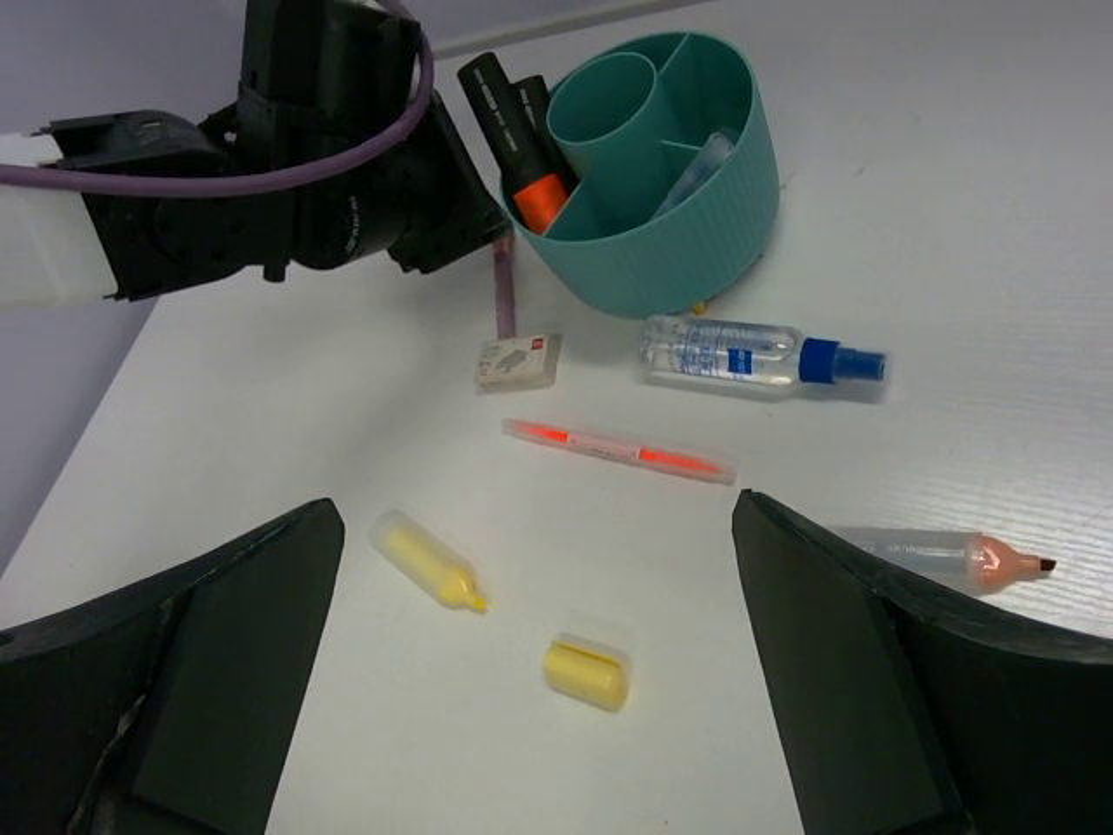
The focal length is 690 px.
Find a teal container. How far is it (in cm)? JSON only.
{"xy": [663, 105], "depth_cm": 34.2}
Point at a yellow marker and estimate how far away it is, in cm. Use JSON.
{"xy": [423, 557], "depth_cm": 41.0}
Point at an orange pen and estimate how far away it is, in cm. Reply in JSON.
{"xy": [609, 447], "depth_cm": 39.6}
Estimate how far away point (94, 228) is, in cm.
26.7
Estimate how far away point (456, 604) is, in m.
0.394
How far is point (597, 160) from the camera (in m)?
0.348
